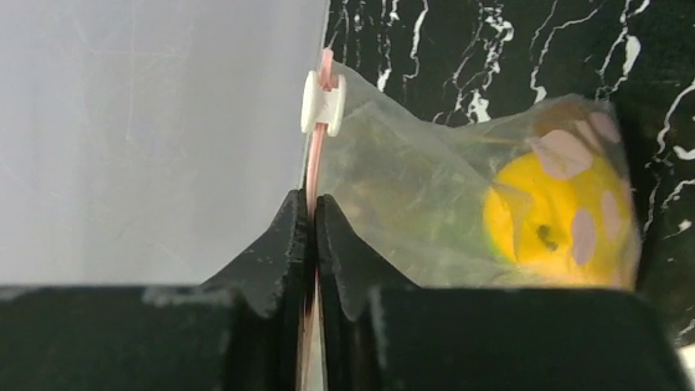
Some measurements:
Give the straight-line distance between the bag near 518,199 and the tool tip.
17.6 cm
